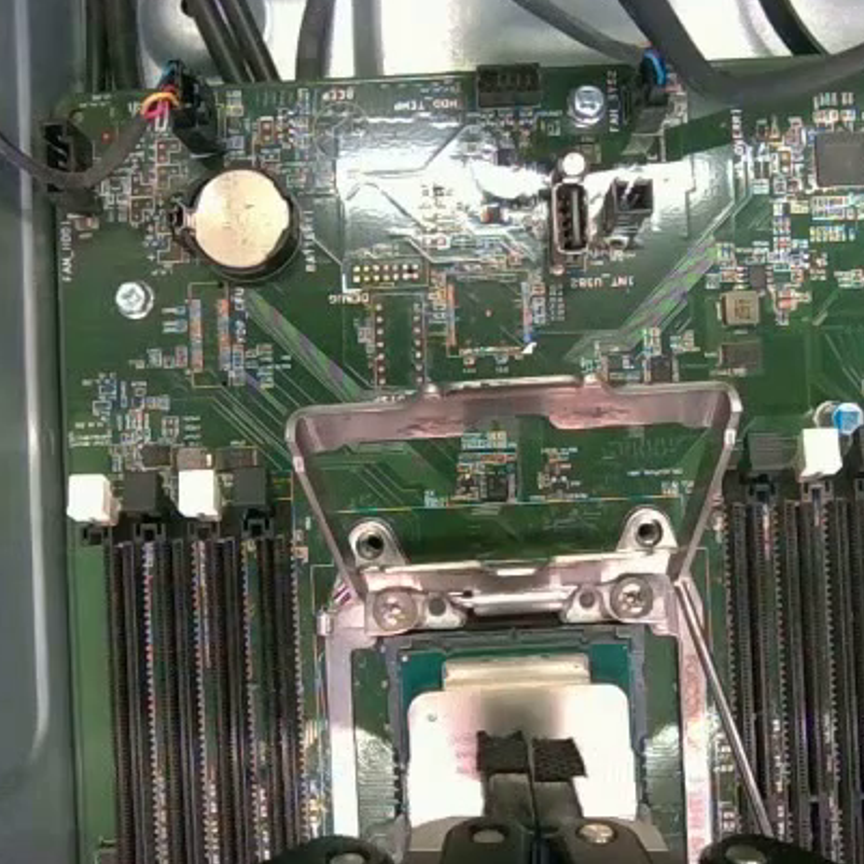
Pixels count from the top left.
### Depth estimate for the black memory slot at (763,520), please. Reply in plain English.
It's roughly 17.2 cm from the lens.

